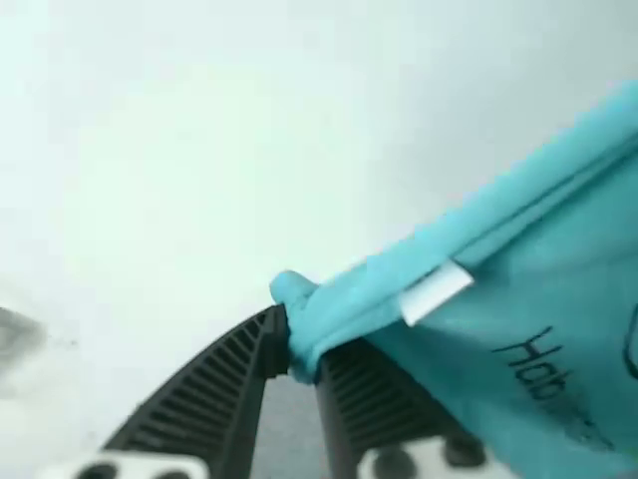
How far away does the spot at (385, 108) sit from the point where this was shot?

That's 18.7 inches.

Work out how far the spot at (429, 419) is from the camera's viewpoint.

Depth: 3.5 inches.

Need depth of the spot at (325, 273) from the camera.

The depth is 21.2 inches.

